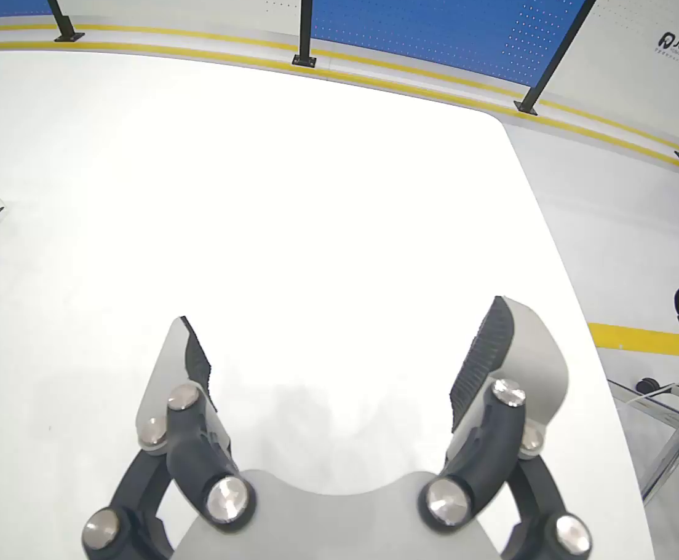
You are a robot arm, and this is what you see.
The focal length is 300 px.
(1) Taking depth into account, what's the distance between the spot at <330, 332> and the spot at <330, 225> in mm?
Solution: Taking depth into account, the spot at <330, 332> and the spot at <330, 225> are 106 mm apart.
(2) Could you estimate how far the spot at <649, 64> is from the camera in mm?
Solution: Judging by eye, the spot at <649, 64> is 1565 mm from the camera.
(3) Tell me whether the spot at <375, 426> is closer to the camera than the spot at <92, 14>. Answer yes or no.
Solution: yes
